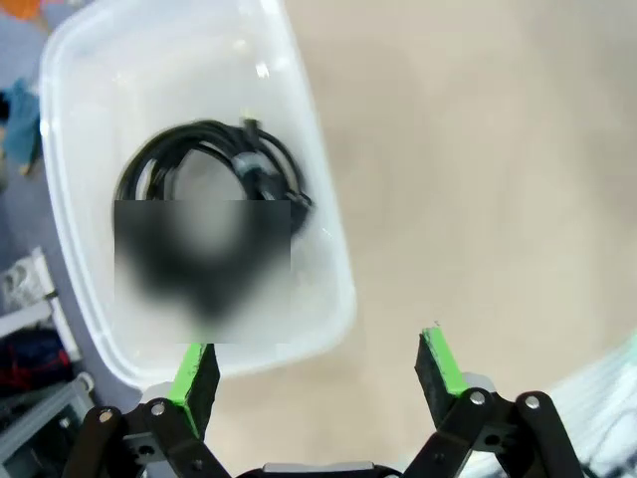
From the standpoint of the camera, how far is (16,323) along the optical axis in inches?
39.61

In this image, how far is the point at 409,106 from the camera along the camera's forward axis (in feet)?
1.143

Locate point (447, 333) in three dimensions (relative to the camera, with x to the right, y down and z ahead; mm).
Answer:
(145, 97, 375)

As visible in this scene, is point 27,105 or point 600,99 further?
point 27,105

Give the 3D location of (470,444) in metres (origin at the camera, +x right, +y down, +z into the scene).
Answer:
(0.040, 0.052, 0.078)

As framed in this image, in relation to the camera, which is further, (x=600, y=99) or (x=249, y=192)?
(x=600, y=99)

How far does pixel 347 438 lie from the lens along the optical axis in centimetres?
38.6

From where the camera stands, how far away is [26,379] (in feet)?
3.746

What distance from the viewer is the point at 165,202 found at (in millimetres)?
312

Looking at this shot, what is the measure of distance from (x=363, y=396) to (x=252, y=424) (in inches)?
5.25

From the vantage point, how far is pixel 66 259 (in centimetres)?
23.6

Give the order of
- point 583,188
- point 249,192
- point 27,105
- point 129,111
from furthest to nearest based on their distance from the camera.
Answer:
point 27,105
point 583,188
point 129,111
point 249,192

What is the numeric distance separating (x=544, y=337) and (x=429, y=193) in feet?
0.787

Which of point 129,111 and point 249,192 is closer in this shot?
point 249,192

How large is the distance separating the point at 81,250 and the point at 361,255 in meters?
0.262

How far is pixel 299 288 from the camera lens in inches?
14.25

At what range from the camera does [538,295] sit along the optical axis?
37.4 cm

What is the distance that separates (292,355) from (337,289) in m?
0.058

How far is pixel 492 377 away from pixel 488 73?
0.358m

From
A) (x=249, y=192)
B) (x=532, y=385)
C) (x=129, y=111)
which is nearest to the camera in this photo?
(x=249, y=192)

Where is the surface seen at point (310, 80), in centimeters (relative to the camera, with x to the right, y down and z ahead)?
(-0.7, -16.9, 34.4)

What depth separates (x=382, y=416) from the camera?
15.11 inches
